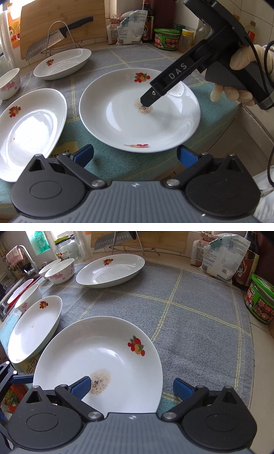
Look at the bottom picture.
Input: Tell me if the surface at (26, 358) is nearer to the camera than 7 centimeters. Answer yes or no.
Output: no
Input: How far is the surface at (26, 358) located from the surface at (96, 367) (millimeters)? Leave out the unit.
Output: 141
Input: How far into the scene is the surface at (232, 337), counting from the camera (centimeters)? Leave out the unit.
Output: 17
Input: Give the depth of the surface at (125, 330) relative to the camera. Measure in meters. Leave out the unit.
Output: 0.17
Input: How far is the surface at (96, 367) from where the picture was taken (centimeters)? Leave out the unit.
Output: 17
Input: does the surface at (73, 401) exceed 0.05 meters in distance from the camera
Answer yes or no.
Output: yes
